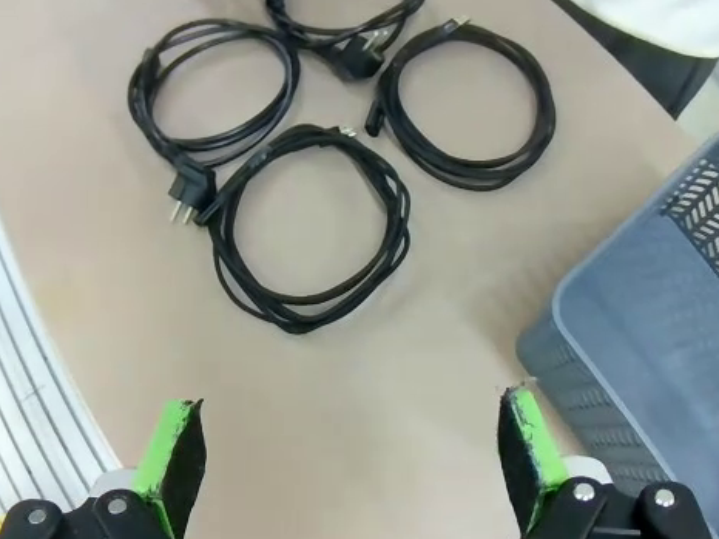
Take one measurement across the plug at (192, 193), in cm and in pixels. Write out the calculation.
Physical size ≈ 3.6 cm
Edge pixels: (171, 187), (213, 199)
Apparent size = √((213 - 171)² + (199 - 187)²) = 44 px
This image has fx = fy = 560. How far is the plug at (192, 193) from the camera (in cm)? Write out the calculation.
Distance from the camera = focal length × physical size / apparent size = 560 × 3.6 / 44 = 45.8 cm
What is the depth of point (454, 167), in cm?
46.3
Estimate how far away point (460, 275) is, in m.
0.44
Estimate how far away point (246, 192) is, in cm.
47.2
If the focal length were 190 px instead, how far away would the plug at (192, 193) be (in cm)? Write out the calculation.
Distance from the camera = focal length × physical size / apparent size = 190 × 3.6 / 44 = 15.5 cm
